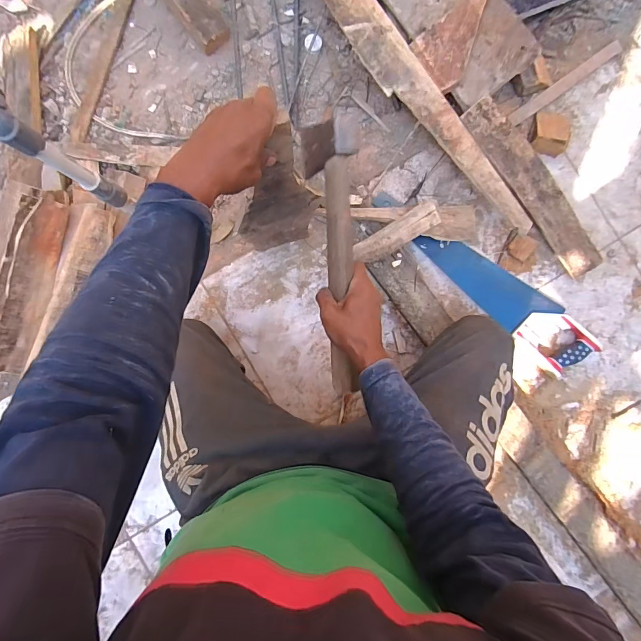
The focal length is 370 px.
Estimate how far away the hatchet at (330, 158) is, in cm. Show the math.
Opposite edges: (322, 123), (356, 389)
True size: about 34.3 cm
Apparent size = sqrt((356 - 322)^2 + (389 - 123)^2) = 268 px
Depth = focal length * true size / apparent size = 370 * 34.3 / 268 = 47.4 cm
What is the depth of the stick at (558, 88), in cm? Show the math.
Opposite edges: (509, 121), (621, 44)
True size: about 28.3 cm
Apparent size = sqrt((621 - 509)^2 + (121 - 44)^2) = 136 px
Depth = focal length * true size / apparent size = 370 * 28.3 / 136 = 77.0 cm
